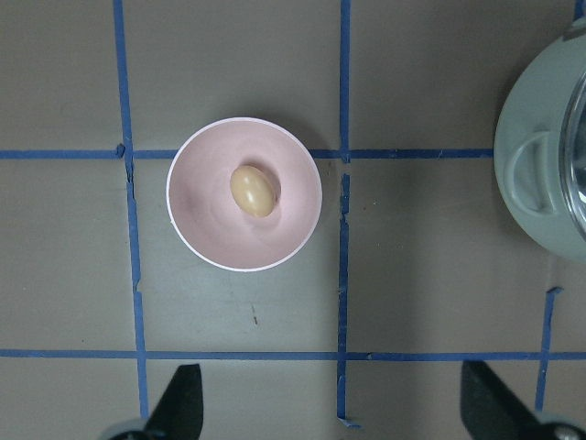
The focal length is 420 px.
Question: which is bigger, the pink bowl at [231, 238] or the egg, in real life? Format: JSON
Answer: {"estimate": "pink bowl"}

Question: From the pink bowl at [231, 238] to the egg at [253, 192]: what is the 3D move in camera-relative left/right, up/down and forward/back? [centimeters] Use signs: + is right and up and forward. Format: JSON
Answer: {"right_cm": 2.7, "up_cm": 4.9, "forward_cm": -3.0}

